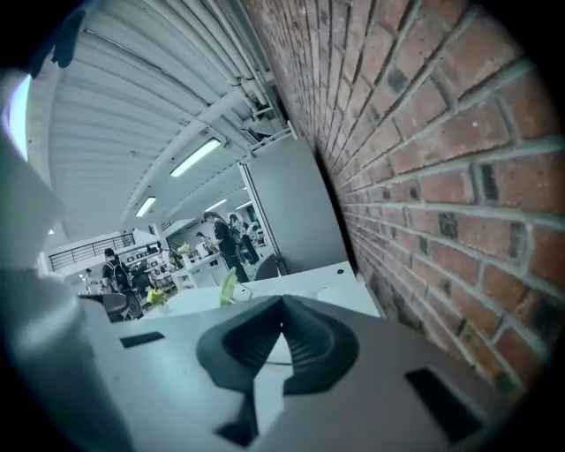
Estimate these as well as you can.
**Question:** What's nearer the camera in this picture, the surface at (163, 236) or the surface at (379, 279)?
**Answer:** The surface at (379, 279).

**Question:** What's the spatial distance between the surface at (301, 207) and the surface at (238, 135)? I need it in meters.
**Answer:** Roughly 2.57m.

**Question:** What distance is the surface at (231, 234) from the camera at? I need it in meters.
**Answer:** Roughly 2.41m.

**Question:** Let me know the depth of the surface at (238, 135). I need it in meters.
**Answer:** Roughly 2.41m.

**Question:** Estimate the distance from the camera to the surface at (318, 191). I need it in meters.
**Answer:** Roughly 0.91m.

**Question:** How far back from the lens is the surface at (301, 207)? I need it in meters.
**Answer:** Roughly 0.96m.

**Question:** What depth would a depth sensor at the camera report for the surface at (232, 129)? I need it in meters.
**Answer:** Roughly 2.15m.

